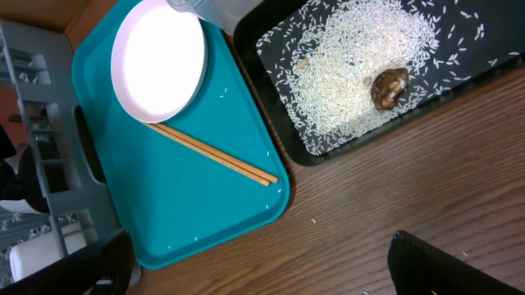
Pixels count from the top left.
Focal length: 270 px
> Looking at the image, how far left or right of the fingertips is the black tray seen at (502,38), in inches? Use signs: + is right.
8.4
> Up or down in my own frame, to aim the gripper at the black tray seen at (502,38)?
up
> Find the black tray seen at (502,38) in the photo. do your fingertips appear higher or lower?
lower
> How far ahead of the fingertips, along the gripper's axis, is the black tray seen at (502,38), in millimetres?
182
